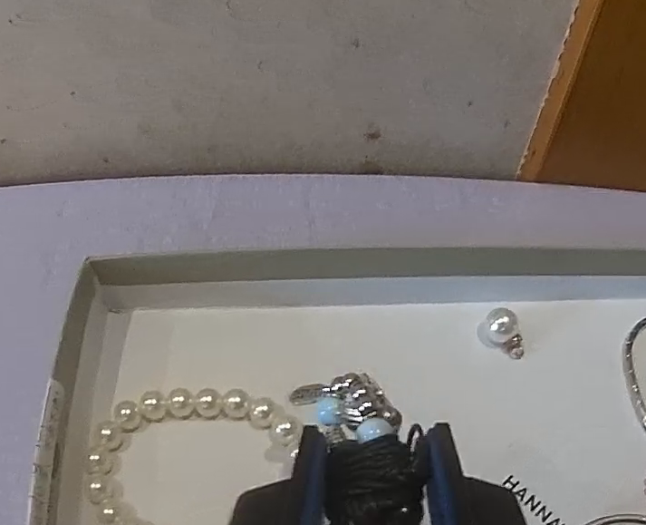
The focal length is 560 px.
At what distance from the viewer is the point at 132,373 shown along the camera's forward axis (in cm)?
18.8

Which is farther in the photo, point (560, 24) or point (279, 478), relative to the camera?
point (560, 24)

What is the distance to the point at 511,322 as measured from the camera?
0.197 metres

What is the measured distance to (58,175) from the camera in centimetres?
27.6

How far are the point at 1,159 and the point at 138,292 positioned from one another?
0.465 feet

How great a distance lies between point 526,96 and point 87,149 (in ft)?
0.730

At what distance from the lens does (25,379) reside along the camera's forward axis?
0.609 ft

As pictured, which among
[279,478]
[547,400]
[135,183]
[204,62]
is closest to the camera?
[279,478]

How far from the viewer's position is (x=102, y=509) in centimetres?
15.2

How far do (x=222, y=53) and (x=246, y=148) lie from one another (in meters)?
0.054

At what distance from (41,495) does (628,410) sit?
0.206 metres

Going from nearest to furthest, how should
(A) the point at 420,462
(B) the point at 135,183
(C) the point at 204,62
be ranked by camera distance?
(A) the point at 420,462 → (C) the point at 204,62 → (B) the point at 135,183

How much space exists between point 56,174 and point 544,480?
27.5 centimetres

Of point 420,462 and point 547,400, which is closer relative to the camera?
point 420,462

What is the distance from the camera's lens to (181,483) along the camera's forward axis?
0.163 m

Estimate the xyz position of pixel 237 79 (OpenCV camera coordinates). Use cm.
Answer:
(-4.0, -8.4, 24.4)

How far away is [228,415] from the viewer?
0.180 m

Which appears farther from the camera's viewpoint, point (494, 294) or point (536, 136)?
point (536, 136)

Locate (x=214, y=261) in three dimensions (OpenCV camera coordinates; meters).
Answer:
(-0.039, -0.001, 0.195)

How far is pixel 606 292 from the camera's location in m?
0.217

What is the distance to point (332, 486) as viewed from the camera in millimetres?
107

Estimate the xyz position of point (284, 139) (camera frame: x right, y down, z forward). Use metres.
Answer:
(-0.019, -0.061, 0.272)

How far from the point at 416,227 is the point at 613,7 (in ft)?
0.438
